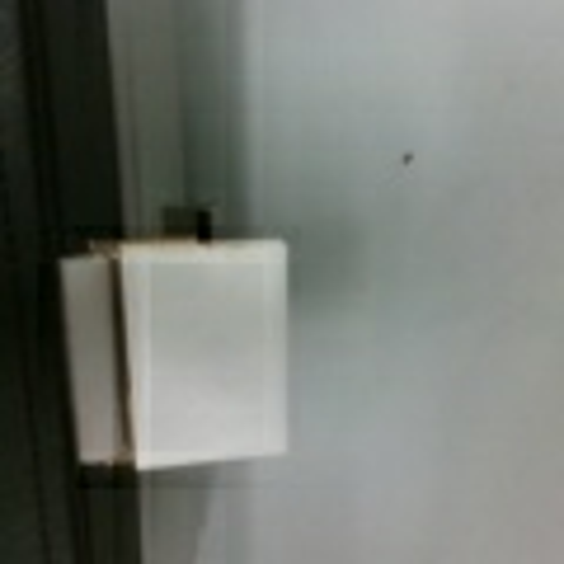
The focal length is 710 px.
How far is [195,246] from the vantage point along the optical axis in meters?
0.132

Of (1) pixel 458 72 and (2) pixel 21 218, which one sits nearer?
(2) pixel 21 218

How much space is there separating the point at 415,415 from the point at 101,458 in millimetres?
142

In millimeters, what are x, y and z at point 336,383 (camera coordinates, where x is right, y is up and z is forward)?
(11, -29, 257)

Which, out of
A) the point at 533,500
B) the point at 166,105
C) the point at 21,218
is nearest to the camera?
the point at 21,218

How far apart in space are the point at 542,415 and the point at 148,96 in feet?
0.567

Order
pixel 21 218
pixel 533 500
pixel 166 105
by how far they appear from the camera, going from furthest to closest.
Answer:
1. pixel 533 500
2. pixel 166 105
3. pixel 21 218

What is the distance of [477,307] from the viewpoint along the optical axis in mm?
245

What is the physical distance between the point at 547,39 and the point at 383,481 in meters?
0.162

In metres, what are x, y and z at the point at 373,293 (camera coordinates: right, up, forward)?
(0.024, 0.004, 0.246)

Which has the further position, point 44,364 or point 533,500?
point 533,500

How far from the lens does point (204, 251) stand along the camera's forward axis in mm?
130

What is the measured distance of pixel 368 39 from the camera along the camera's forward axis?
8.71 inches

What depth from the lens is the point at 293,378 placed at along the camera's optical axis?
257 mm

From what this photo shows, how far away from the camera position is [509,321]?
247 mm

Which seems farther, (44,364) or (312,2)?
(312,2)

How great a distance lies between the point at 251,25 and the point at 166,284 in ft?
0.401

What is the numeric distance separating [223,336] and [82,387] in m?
0.029

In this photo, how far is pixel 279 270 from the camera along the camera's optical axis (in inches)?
5.24

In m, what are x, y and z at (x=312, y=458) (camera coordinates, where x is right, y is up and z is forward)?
(0.003, -0.058, 0.267)

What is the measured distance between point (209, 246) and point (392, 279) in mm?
120

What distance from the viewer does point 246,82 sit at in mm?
225

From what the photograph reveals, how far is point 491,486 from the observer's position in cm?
26.8
